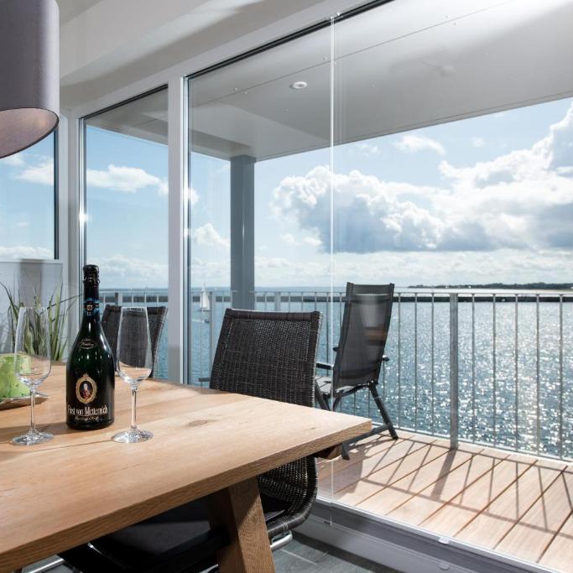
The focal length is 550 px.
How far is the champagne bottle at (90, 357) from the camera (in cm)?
118.7
